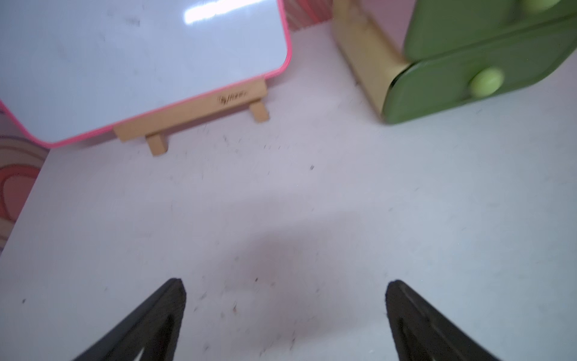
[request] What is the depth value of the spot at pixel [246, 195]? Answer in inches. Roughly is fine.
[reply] 9
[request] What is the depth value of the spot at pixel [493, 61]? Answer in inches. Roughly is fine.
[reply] 8
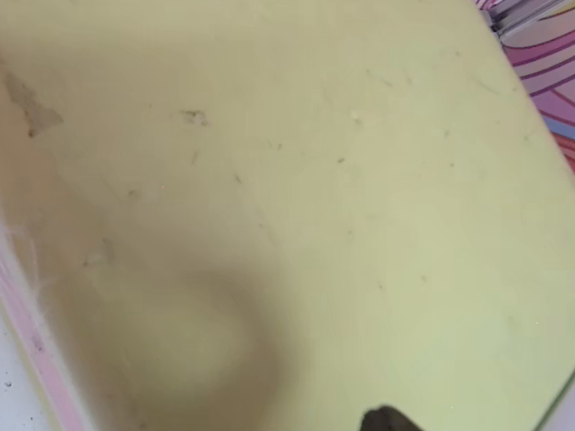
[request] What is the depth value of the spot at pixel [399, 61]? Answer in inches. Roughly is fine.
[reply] 7
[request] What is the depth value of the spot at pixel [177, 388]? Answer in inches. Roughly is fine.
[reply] 4
